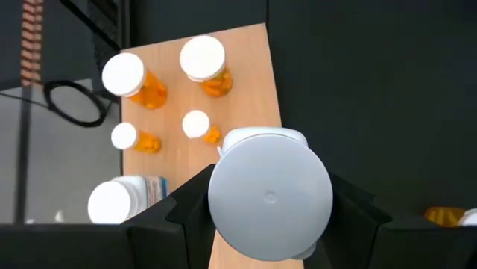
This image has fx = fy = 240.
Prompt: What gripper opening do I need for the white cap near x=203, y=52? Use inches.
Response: Somewhere near 1.7 in.

